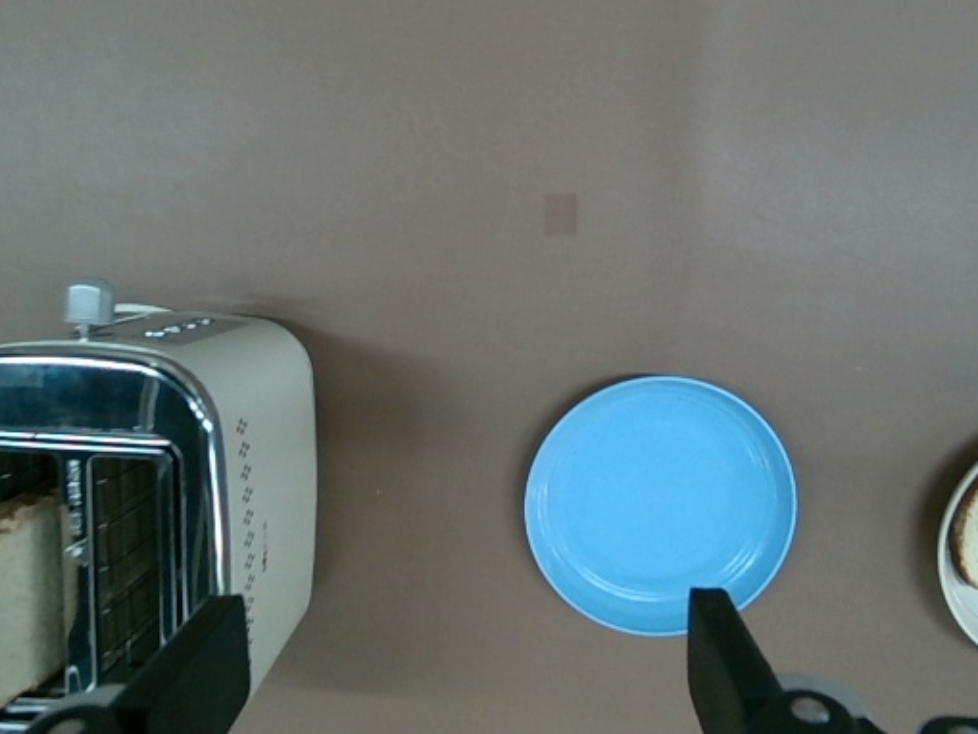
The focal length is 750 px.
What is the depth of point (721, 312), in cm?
54.7
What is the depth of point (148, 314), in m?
0.518
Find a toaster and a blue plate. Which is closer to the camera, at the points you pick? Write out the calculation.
Toaster: at (166, 419), depth ≈ 37.7 cm
Blue plate: at (661, 490), depth ≈ 55.7 cm
Depths: 37.7 < 55.7
Closer: toaster
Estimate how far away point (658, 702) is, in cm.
58.6
